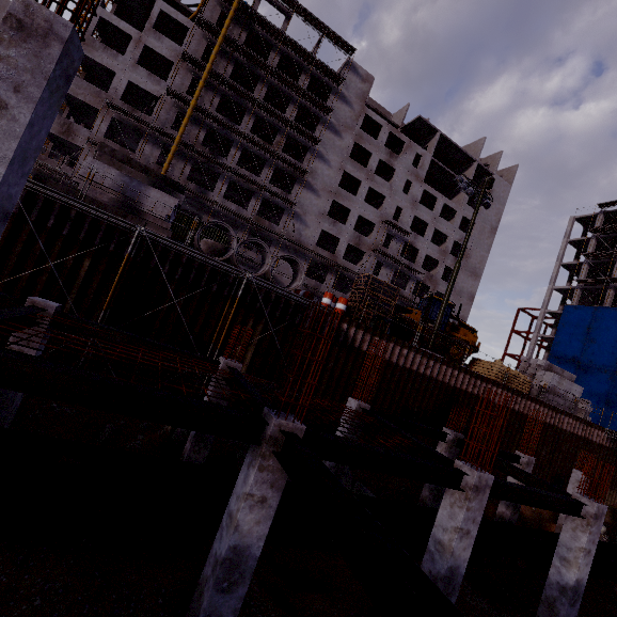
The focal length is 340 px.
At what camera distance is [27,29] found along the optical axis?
13.3ft

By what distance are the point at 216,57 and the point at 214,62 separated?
249 cm

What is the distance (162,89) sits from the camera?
34.3 metres

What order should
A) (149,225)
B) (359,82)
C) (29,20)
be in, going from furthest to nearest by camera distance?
(359,82) → (149,225) → (29,20)

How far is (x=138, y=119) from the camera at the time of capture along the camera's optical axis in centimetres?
3266

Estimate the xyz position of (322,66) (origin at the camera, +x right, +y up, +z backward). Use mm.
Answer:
(1637, 27839, -39624)

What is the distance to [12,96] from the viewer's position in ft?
13.2

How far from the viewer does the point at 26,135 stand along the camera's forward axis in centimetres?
416

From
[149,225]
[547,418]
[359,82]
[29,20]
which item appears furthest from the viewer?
[359,82]

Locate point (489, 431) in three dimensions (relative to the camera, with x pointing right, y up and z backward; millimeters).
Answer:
(4045, -2761, -7646)

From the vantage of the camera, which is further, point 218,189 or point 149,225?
point 218,189

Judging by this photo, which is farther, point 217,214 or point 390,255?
point 390,255

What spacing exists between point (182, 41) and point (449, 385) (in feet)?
145

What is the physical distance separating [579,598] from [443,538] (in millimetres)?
5554

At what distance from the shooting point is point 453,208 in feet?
165

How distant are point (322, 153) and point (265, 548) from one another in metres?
40.8

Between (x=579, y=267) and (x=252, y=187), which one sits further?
(x=579, y=267)

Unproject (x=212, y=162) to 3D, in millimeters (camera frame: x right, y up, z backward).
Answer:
(-10133, 15416, -36237)

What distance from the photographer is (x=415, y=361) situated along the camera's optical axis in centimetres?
1873

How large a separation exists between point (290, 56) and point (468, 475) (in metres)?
45.8

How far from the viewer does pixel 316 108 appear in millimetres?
40642

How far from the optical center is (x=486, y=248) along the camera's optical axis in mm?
53155

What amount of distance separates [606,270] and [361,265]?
38.1 metres
